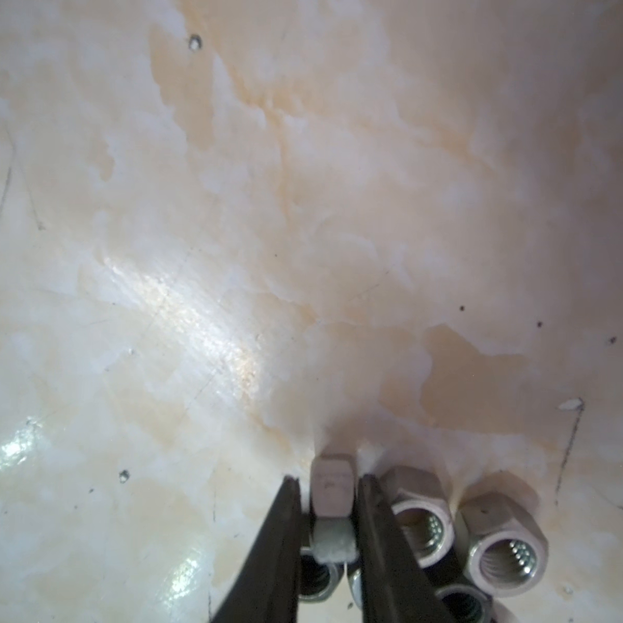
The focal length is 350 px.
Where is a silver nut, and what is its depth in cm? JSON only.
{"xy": [502, 546], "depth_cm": 11.0}
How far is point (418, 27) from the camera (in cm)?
8.9
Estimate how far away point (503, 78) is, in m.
0.090
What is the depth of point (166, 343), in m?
0.108
